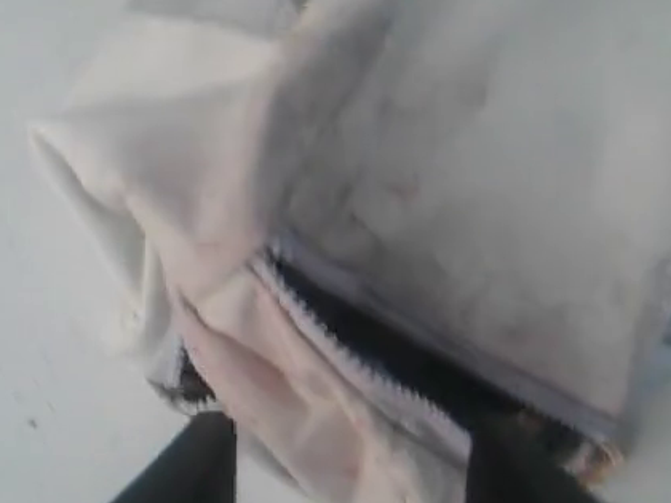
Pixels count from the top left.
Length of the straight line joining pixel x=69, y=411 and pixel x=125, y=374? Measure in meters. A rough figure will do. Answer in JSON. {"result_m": 0.02}
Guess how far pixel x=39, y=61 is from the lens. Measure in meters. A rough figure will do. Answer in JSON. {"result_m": 0.28}
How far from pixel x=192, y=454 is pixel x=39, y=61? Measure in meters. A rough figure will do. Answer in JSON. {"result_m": 0.23}
